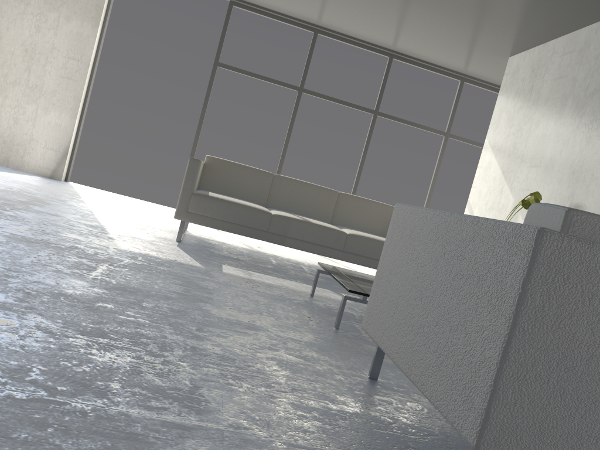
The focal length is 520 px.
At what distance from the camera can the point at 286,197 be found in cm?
429

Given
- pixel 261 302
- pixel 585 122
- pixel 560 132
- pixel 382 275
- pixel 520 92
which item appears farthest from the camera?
pixel 520 92

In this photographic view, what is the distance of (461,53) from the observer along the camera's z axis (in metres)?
5.71

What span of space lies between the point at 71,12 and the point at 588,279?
594 centimetres

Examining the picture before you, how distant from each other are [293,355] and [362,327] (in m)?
0.26

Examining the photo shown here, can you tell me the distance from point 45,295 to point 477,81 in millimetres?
5999

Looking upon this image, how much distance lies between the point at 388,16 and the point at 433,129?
173 cm

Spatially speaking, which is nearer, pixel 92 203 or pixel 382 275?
pixel 382 275

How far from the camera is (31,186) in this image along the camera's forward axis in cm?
449

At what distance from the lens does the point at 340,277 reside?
2.60 m

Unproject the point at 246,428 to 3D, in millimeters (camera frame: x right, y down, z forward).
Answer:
(-120, 455, 1164)

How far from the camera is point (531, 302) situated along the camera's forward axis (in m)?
0.96

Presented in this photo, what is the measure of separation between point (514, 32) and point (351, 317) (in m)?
3.55

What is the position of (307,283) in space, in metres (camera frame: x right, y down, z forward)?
(0.05, 0.38, 3.35)

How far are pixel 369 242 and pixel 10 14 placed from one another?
455 centimetres

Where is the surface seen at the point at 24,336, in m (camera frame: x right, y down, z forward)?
(-0.71, 0.29, 1.33)

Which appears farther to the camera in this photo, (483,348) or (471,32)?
(471,32)

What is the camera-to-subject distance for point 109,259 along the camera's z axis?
249cm

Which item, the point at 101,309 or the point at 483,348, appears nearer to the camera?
the point at 483,348

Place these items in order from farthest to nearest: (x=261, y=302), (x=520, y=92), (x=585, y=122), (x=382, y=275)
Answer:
(x=520, y=92)
(x=585, y=122)
(x=261, y=302)
(x=382, y=275)

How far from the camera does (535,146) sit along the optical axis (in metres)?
4.58

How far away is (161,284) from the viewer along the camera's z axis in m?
2.27

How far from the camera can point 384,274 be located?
165 cm
